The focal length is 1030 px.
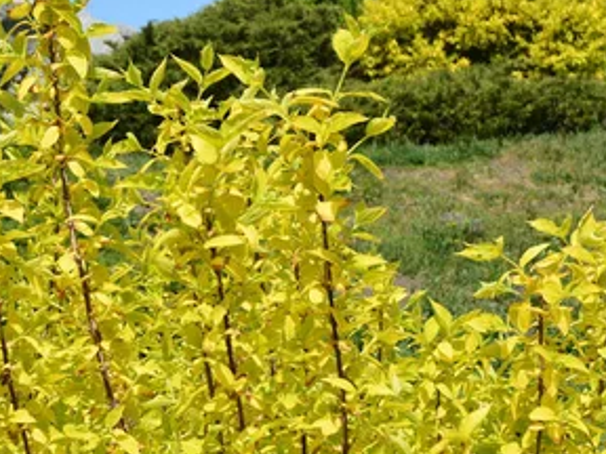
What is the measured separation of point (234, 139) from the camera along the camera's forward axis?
1.95 metres

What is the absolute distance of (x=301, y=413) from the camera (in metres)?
2.23

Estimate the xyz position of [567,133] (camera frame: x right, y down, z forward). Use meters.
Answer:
(3.61, -1.28, 14.56)

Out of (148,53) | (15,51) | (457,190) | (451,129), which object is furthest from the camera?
(148,53)

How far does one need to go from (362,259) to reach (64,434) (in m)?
0.72

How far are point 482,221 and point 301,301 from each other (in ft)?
27.9

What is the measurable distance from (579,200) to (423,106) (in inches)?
150

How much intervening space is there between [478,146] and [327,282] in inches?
449

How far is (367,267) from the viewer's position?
2202 mm

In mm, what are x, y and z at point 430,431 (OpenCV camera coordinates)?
(274, 444, 2240)

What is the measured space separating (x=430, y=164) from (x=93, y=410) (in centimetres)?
1069

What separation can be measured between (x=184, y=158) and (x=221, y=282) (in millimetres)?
389

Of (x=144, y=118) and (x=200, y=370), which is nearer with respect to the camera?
(x=200, y=370)

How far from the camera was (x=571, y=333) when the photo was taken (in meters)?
2.73

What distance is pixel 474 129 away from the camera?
14391 millimetres

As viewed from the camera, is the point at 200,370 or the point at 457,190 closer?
the point at 200,370

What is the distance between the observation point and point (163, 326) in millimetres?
2448

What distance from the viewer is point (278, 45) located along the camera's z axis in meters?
18.2

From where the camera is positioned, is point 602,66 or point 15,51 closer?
point 15,51

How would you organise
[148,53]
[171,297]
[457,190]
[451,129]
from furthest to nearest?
[148,53]
[451,129]
[457,190]
[171,297]

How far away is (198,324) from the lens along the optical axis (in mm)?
2084

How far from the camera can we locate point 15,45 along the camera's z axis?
1932 millimetres

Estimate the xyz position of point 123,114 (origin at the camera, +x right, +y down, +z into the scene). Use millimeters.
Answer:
(-2642, -1655, 14974)
